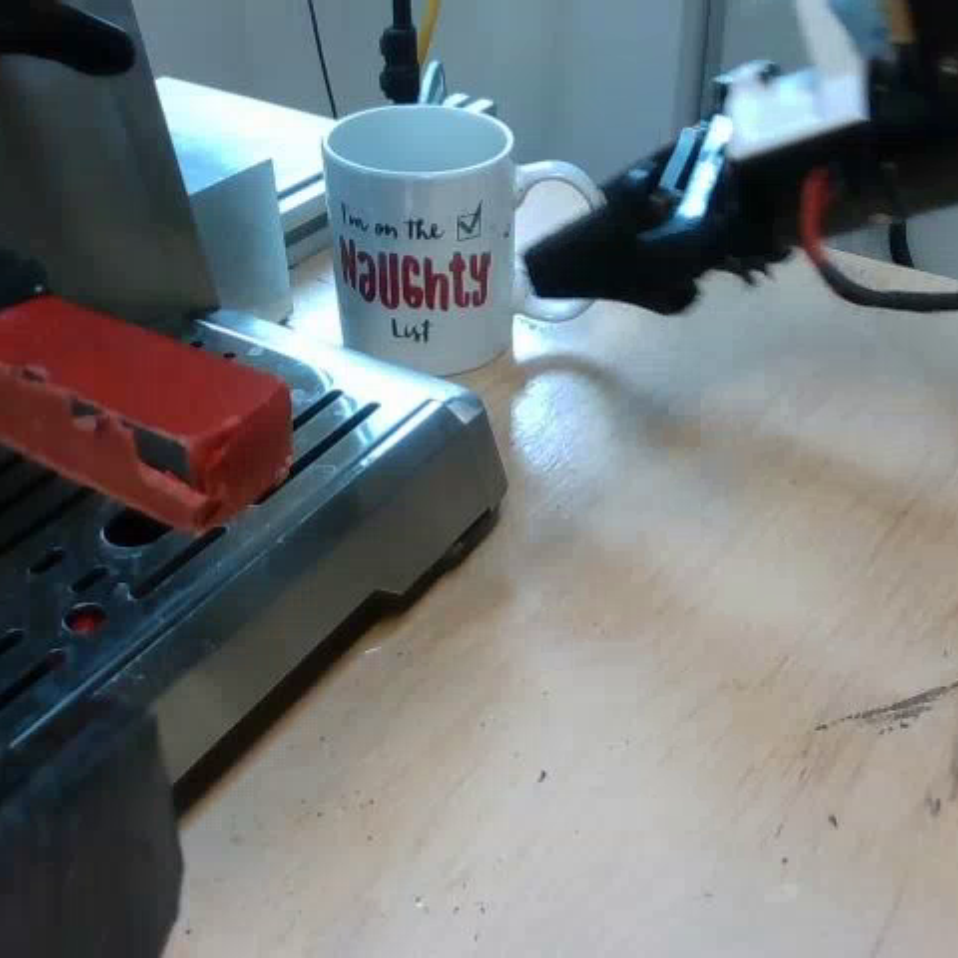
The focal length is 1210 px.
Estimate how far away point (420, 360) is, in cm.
53.8
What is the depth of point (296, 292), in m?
0.60
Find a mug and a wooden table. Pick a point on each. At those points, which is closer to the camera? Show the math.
Mug: pixel (418, 240), depth ~ 49.8 cm
Wooden table: pixel (761, 599), depth ~ 42.8 cm
Comparison: 42.8 < 49.8
Answer: wooden table
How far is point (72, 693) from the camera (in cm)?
30.8
